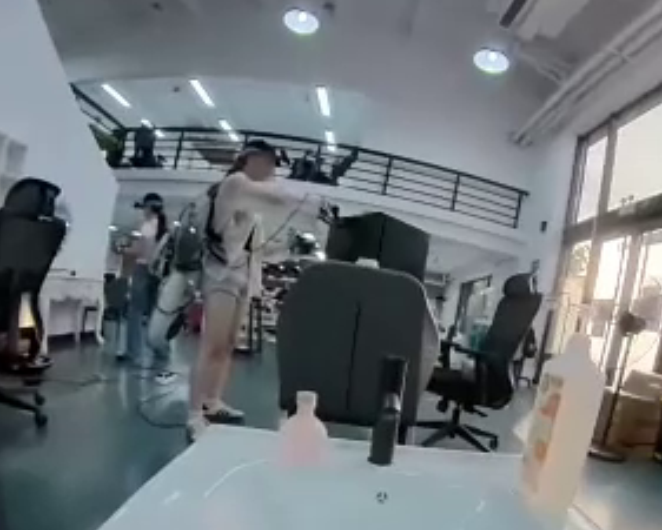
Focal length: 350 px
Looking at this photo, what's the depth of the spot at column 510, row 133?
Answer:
I'd estimate 604.6 cm.
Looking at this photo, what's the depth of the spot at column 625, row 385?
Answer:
I'd estimate 230.7 cm.
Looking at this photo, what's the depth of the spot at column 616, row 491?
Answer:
I'd estimate 124.6 cm.
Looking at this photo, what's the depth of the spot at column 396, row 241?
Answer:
I'd estimate 188.6 cm.
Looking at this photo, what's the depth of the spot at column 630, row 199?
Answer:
I'd estimate 358.2 cm.
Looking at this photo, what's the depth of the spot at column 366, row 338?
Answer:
I'd estimate 90.3 cm.
